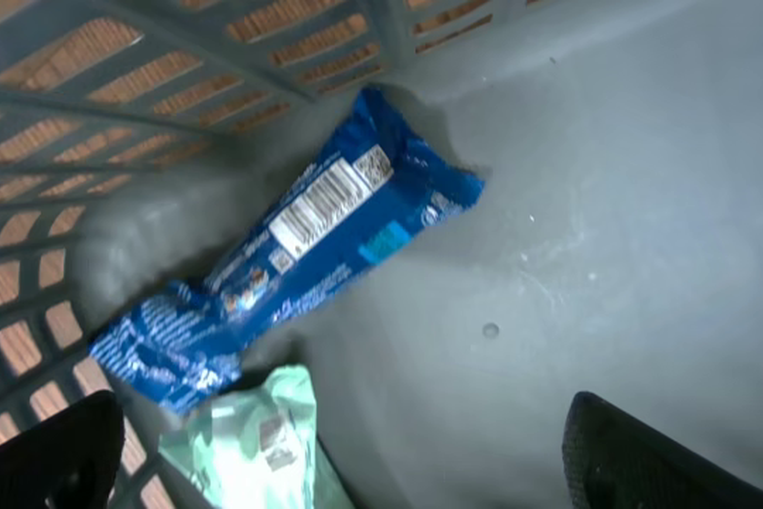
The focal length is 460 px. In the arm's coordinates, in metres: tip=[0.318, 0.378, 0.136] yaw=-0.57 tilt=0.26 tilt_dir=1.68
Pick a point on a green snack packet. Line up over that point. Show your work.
Green snack packet: pixel (245, 451)
Where the gripper would land: (377, 273)
Gap right in the picture ≈ -0.052 m
Gap up in the picture ≈ -0.075 m
Picture right, in the arm's axes = (cos(yaw), sin(yaw)) = (cos(-0.57), sin(-0.57)) = (0.842, -0.540)
Picture up, in the arm's axes = (-sin(yaw), cos(yaw)) = (0.540, 0.842)
Move = gap right · picture right + gap up · picture up = -0.052 · (0.842, -0.540) + (-0.075) · (0.540, 0.842) = (-0.084, -0.035) m
Target = tip + move = (0.318, 0.378) + (-0.084, -0.035) = (0.234, 0.343) m
Length of the move = √((-0.084)² + (-0.035)²) = 0.091 m
Lined up before the move (within 0.02 m)? 0.091 ≥ 0.02, so no
